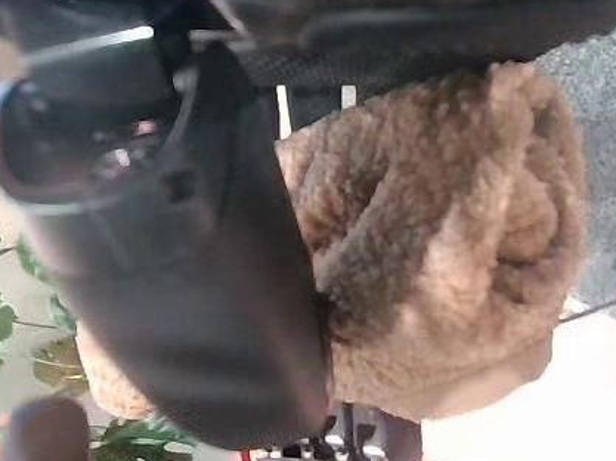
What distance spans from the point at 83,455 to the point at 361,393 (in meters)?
0.094

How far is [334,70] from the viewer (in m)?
0.072

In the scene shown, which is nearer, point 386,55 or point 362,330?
point 386,55

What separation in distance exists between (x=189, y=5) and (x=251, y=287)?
0.042 meters

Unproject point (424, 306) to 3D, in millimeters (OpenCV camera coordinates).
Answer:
(22, 14, 82)

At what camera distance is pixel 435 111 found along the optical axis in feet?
0.248

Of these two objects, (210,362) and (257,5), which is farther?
(210,362)

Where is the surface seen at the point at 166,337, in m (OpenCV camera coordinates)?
(-0.022, 0.017, 0.073)

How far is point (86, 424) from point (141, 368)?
0.087 m

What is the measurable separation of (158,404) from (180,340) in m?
0.018

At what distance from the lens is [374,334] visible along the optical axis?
8.9 cm

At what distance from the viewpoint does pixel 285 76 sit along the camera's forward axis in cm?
7.5

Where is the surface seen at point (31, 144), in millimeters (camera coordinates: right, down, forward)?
(-35, -11, 58)

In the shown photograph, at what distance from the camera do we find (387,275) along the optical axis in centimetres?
8.3

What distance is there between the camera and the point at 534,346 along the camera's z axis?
0.087 meters

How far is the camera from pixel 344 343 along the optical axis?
0.095 meters

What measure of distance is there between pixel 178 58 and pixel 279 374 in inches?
2.24

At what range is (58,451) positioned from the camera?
0.138 m

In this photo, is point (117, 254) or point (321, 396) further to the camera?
point (321, 396)

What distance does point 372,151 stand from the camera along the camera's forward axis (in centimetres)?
8.6

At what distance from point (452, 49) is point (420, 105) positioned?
0.047ft
